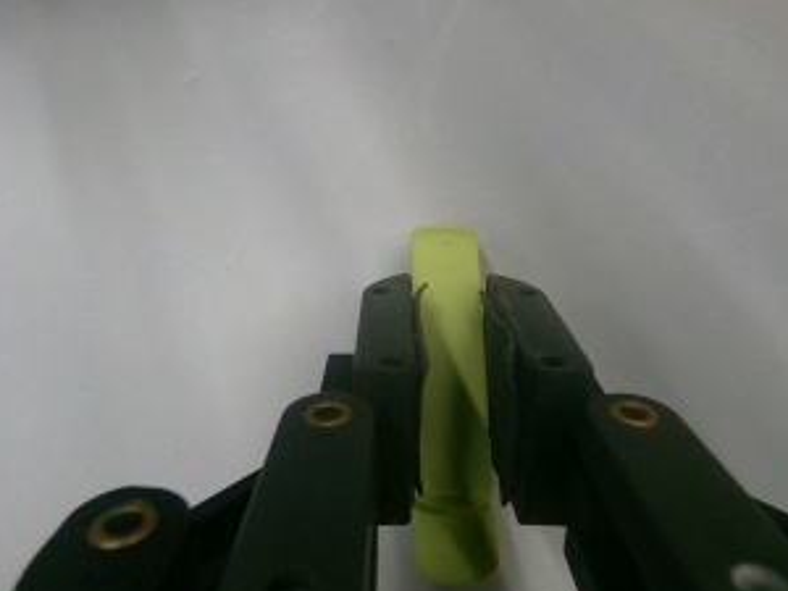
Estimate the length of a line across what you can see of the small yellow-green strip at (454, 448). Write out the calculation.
Actual size ≈ 5.7 cm
Edge pixels: (452, 229), (456, 584)
Size in pixels = sqrt((456 - 452)^2 + (584 - 229)^2) = 355 px
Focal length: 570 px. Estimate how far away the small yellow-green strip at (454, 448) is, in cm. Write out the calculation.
Distance = focal length * actual size / size in pixels = 570 * 5.7 / 355 = 9.2 cm
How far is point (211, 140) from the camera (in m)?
0.14
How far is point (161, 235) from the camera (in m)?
0.12
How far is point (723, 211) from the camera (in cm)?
12.7
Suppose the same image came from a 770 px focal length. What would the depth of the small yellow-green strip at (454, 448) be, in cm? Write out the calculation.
Distance = focal length * actual size / size in pixels = 770 * 5.7 / 355 = 12.4 cm
